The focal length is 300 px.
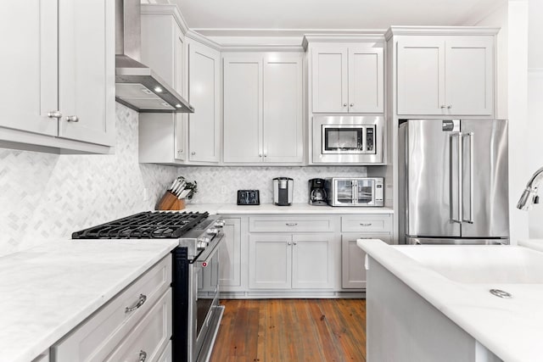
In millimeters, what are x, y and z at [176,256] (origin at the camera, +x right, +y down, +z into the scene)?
(-524, 418, 1647)

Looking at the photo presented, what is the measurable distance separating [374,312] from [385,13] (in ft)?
9.71

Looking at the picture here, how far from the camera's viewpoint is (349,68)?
3.14 metres

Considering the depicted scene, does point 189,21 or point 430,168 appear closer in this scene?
point 430,168

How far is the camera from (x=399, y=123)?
10.2 feet

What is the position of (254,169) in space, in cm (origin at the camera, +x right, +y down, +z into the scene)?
(-20, -14, 362)

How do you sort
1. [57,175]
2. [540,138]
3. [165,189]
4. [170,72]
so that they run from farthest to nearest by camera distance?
1. [540,138]
2. [165,189]
3. [170,72]
4. [57,175]

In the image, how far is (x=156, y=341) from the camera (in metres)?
1.38

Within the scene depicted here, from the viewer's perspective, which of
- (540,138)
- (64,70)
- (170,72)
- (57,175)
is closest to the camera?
(64,70)

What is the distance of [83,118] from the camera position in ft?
4.11

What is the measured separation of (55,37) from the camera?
1093mm

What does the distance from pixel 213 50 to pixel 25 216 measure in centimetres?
245

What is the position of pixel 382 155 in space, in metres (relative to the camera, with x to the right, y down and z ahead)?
(1.18, -0.27, 3.16)

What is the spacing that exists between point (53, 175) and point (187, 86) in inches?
65.9

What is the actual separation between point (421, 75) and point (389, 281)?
2.51 metres

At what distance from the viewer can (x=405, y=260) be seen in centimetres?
118

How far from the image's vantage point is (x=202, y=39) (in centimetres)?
304

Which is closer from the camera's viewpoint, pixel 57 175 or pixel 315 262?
pixel 57 175

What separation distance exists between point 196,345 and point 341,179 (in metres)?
2.11

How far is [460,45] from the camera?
301cm

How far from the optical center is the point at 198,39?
303cm

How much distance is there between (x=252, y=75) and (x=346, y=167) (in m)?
1.54

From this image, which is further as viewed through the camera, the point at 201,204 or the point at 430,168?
the point at 201,204
